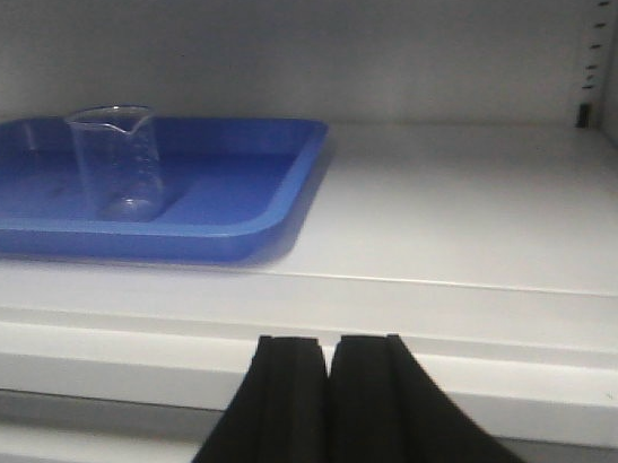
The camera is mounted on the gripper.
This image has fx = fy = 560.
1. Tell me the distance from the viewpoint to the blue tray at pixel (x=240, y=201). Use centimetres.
The depth is 42.7 cm.
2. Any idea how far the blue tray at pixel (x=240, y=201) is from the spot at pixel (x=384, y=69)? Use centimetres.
About 28.8 cm apart.
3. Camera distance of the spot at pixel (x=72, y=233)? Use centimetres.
Around 32.4 cm.
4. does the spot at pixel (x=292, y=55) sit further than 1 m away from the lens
nope
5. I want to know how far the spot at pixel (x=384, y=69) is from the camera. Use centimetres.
The camera is 62.4 cm from the spot at pixel (x=384, y=69).
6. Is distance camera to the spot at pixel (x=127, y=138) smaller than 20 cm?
nope
